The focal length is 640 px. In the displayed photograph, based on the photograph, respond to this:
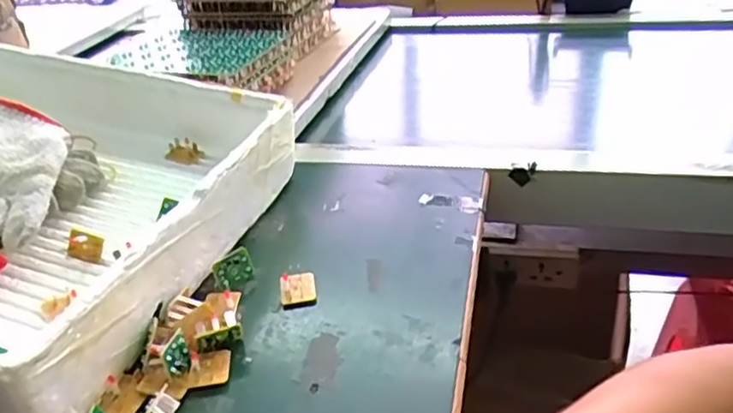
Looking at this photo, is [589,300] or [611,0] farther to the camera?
[611,0]

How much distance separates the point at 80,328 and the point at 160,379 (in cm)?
6.6

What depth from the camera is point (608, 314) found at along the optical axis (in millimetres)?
879

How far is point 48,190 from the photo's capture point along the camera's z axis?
1.606ft

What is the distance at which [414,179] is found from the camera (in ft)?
1.89

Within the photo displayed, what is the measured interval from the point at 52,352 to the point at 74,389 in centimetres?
3.6

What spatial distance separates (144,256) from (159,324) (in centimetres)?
5.3

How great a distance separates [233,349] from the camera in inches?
16.59

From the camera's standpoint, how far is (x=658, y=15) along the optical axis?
1023 mm

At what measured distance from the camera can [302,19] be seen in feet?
2.67

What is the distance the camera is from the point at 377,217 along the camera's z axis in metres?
0.54

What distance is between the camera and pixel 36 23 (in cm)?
114.3

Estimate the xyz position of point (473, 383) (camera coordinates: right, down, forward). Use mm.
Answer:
(142, 233, 851)

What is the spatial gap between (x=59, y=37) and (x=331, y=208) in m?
0.77

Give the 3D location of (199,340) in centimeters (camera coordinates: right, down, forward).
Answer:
(-10.6, 8.5, 41.1)

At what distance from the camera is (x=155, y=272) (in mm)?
412

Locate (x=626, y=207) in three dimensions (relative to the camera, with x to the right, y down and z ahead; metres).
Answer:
(0.229, 0.001, 0.569)

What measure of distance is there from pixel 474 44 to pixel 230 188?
632 mm

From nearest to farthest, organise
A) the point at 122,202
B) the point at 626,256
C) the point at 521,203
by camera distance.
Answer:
the point at 122,202, the point at 521,203, the point at 626,256

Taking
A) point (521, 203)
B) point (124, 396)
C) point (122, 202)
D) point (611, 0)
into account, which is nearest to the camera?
point (124, 396)

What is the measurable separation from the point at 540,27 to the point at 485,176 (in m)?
0.46

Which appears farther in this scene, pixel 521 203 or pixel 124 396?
pixel 521 203

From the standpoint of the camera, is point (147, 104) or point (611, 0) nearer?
point (147, 104)
